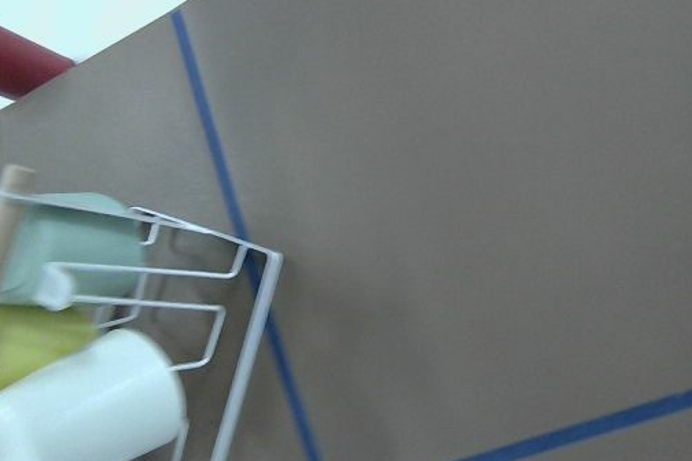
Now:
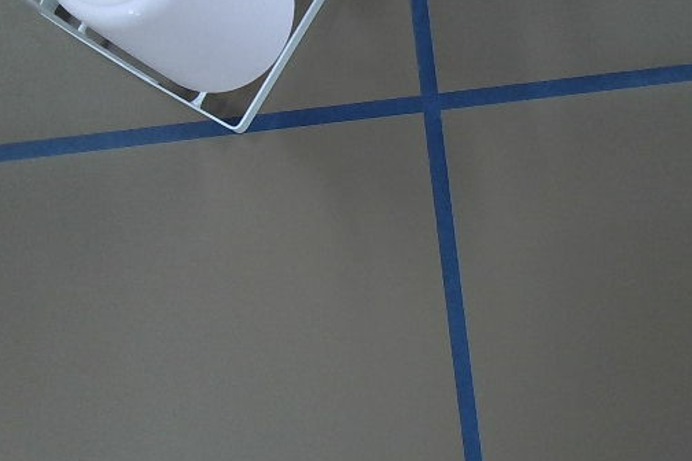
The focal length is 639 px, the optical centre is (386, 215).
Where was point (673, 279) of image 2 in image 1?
out of view
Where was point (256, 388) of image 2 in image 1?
out of view
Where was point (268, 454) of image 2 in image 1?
out of view
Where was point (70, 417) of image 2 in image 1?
out of view
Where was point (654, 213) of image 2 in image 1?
out of view
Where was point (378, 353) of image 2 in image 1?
out of view
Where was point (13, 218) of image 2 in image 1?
out of view
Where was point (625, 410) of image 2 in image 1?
out of view
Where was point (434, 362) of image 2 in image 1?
out of view
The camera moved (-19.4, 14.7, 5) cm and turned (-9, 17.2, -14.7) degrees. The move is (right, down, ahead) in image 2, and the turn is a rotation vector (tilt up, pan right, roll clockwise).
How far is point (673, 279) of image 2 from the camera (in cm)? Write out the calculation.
Match in image 1: out of view, so can't triangulate
Depth ~ 36.9 cm
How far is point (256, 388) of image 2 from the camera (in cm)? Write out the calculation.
Match in image 1: out of view, so can't triangulate
Depth ~ 36.8 cm
